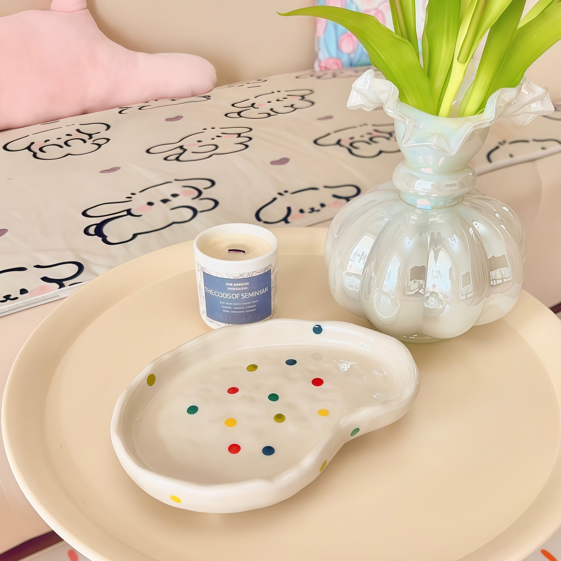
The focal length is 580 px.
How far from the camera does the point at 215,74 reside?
5.00 ft

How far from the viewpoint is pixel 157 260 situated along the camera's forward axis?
28.6 inches

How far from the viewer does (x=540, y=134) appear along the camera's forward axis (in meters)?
1.19

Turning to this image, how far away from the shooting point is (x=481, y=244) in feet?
1.75

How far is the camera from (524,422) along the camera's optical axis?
1.67ft

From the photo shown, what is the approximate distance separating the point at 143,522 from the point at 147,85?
118 cm

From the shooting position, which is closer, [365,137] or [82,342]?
[82,342]

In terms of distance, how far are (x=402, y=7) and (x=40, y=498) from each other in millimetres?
481

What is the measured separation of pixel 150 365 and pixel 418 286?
254mm

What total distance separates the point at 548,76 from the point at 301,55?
676 mm

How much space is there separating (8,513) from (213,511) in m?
0.55

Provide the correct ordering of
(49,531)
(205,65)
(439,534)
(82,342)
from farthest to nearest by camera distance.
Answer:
(205,65) → (49,531) → (82,342) → (439,534)

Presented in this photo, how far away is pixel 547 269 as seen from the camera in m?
1.22

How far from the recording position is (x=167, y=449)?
0.45 m

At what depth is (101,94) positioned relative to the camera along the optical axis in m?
1.33

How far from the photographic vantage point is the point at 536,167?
1.11 m

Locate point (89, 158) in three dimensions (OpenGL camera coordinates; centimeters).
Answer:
(-35, 22, -106)

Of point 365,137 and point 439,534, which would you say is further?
point 365,137

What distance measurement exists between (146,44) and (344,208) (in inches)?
43.2

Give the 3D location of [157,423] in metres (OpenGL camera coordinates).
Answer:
(-0.10, -0.12, -0.47)

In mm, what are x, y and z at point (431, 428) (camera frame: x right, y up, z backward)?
(134, -131, -504)

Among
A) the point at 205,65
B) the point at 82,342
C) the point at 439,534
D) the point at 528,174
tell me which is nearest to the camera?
the point at 439,534

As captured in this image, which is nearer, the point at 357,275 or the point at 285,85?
the point at 357,275
